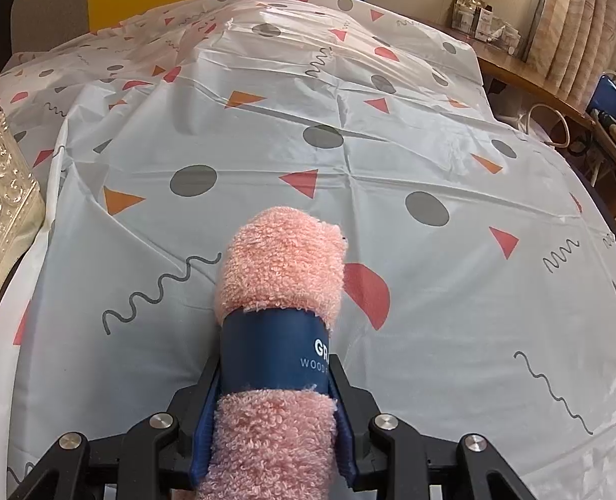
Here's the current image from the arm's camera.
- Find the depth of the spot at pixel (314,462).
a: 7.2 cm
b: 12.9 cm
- a
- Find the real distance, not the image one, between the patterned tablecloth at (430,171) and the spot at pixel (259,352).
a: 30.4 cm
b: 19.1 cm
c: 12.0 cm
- b
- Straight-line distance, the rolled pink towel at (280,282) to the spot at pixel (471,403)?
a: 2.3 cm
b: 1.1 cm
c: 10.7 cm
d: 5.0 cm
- c
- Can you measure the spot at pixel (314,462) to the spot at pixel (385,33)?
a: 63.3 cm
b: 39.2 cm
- a
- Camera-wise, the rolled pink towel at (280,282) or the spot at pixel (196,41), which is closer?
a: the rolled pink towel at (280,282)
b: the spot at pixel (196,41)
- a
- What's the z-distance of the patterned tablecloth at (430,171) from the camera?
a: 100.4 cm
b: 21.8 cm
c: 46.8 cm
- b
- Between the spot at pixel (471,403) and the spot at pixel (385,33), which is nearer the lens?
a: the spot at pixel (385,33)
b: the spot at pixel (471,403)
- b
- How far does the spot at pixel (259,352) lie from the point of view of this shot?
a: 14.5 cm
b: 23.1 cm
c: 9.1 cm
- c
